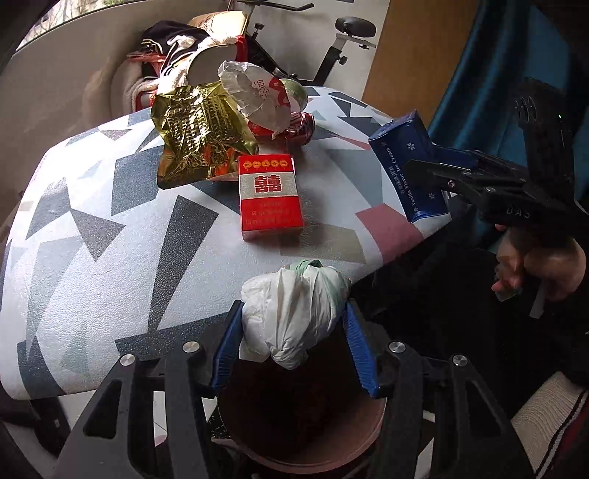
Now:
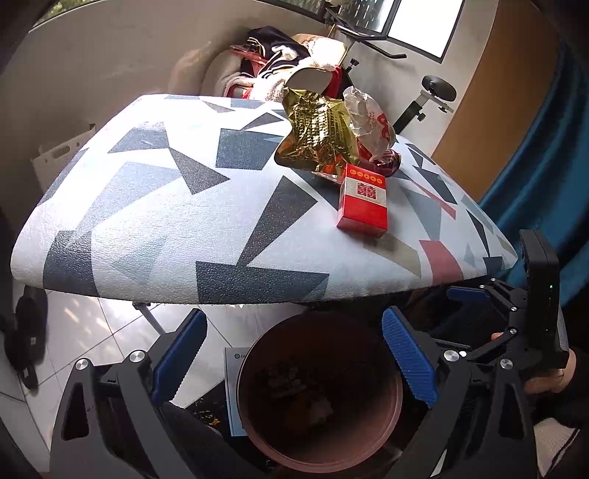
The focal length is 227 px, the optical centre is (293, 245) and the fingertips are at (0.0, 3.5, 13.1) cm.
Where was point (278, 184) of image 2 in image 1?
[174, 209]
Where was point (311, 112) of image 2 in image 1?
[186, 111]
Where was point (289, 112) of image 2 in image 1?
[161, 123]
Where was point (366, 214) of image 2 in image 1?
[270, 216]
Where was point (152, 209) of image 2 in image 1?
[69, 293]
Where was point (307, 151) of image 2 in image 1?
[191, 159]
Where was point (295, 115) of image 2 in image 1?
[168, 122]
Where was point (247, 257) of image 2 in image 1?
[155, 319]
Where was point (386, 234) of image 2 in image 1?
[307, 227]
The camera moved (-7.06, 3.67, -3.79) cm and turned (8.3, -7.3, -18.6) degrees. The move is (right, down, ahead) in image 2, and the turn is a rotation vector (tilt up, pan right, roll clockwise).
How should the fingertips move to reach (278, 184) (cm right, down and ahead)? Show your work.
Match in image 1: (174, 209)
Lens distortion: too large to triangulate
Depth by eye ≈ 28.3 cm
Right of the camera ≈ -1.8 cm
Down from the camera ≈ -7.8 cm
Offset = (right, down, depth) - fingertips = (-1.8, -7.8, 28.3) - (0.0, 3.5, 13.1) = (-1.8, -11.3, 15.2) cm
Would the fingertips close on that exact spot? no
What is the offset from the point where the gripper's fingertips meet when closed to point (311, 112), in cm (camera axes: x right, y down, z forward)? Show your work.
Match in image 1: (186, 111)
Lens distortion: too large to triangulate
Depth by eye ≈ 28.1 cm
Right of the camera ≈ 2.6 cm
Down from the camera ≈ -18.7 cm
Offset = (right, down, depth) - fingertips = (2.6, -18.7, 28.1) - (0.0, 3.5, 13.1) = (2.6, -22.2, 15.0) cm
Would the fingertips close on that exact spot? no
